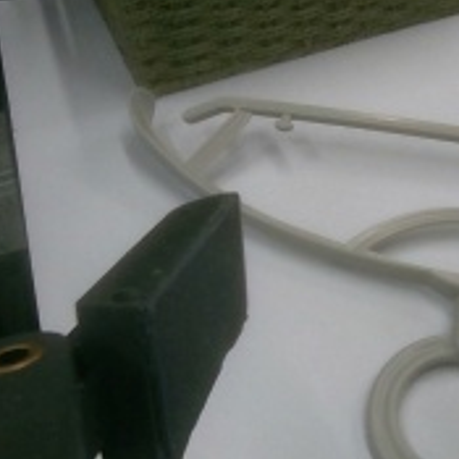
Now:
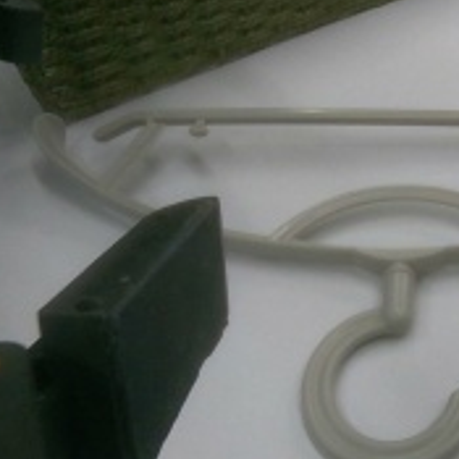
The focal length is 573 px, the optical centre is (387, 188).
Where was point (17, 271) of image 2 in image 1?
[102, 242]
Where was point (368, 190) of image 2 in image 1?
[445, 209]
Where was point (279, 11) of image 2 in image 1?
[369, 9]
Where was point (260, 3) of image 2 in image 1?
[353, 0]
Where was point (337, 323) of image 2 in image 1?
[405, 343]
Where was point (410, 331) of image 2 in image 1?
out of view
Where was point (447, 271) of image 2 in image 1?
out of view
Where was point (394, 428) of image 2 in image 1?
out of view
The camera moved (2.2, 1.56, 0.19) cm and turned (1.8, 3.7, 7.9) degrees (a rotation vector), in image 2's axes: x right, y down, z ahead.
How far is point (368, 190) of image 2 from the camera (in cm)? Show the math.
Match in image 1: (445, 209)
Lens distortion: small
With the camera's turn undone = (445, 209) rotated by (-1.8, -3.7, -7.9) degrees = (412, 221)
Parallax in x = 412 - 368 = 44 px
Pixels from centre = 412 - 387 = 25 px
Depth = (focal length × move right - pixels from centre × move ahead) / parallax = (573 × 2.2 - 25 × 0.19) / 44 = (1260.6 - 4.75) / 44 = 1255.85 / 44 = 28.5 cm
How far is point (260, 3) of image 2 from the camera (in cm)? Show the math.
Match in image 1: (353, 0)
Lens distortion: small
With the camera's turn undone = (353, 0) rotated by (-1.8, -3.7, -7.9) degrees = (292, 27)
Parallax in x = 292 - 260 = 32 px
Pixels from centre = 292 - 387 = -95 px
Depth = (focal length × move right - pixels from centre × move ahead) / parallax = (573 × 2.2 - (-95) × 0.19) / 32 = (1260.6 - (-18.05)) / 32 = 1278.65 / 32 = 40.0 cm
